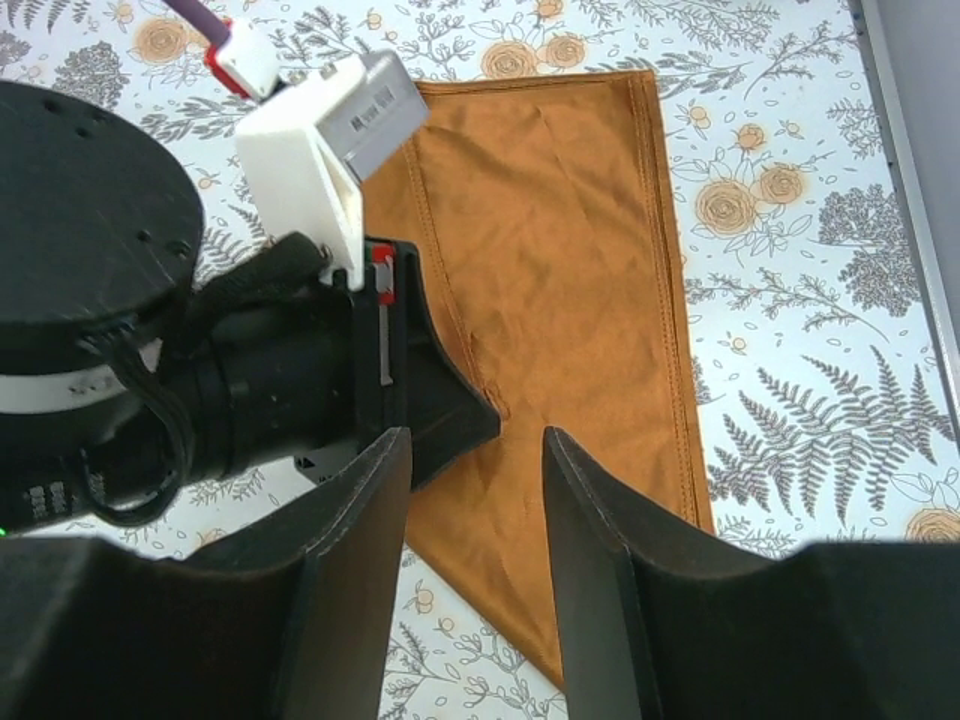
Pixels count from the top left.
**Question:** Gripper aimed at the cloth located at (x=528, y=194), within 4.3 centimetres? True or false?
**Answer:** false

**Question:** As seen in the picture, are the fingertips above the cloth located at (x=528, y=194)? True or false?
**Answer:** false

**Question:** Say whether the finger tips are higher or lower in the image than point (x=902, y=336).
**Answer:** lower

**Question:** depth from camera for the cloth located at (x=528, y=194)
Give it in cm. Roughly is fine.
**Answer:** about 39 centimetres

